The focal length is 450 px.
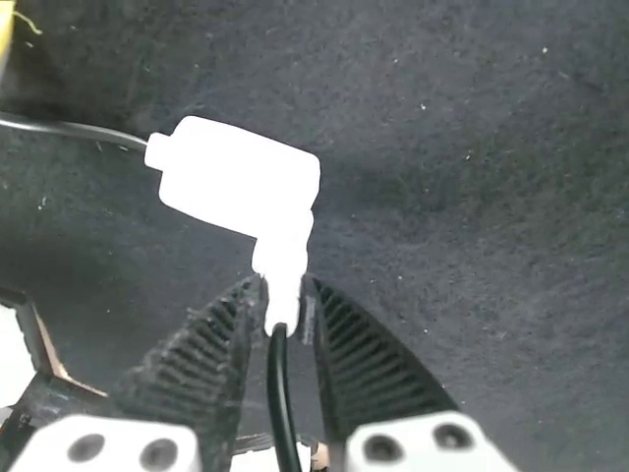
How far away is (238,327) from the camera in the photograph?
10.7 cm

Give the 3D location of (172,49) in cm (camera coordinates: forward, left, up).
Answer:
(13.5, 4.1, 5.4)

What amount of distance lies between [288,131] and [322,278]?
2.61 inches

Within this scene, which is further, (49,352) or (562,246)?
(49,352)

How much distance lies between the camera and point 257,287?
0.411 ft

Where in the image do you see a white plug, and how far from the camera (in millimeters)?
[279,268], 136 millimeters

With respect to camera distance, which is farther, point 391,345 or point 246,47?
point 246,47

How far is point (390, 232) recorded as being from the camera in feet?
0.558

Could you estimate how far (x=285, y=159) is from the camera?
0.144 metres

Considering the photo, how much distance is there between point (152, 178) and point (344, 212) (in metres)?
0.071

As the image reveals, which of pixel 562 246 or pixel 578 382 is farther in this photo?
pixel 578 382

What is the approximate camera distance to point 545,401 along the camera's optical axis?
224 mm

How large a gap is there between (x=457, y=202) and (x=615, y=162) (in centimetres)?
5.2

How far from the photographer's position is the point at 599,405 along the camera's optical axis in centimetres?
22.5

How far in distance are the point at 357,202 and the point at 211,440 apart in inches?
4.02

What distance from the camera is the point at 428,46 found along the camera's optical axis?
0.131m

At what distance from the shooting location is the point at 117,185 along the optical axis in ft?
0.542

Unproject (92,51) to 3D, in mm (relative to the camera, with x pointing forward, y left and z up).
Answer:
(136, 65, 54)
